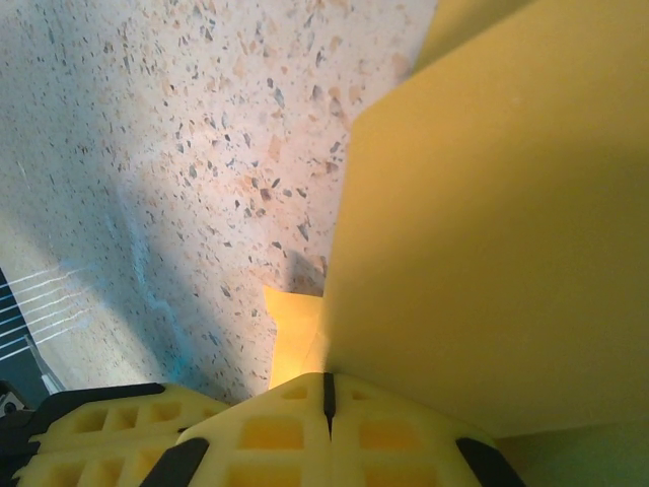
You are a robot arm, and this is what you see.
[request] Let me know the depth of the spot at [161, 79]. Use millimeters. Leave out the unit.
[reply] 99
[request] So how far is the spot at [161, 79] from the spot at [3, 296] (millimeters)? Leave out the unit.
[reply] 619
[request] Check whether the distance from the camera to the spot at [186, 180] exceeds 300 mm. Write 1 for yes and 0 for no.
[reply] 0
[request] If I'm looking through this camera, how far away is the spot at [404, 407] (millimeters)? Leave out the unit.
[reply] 72
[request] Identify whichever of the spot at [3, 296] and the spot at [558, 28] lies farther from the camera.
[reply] spot at [3, 296]
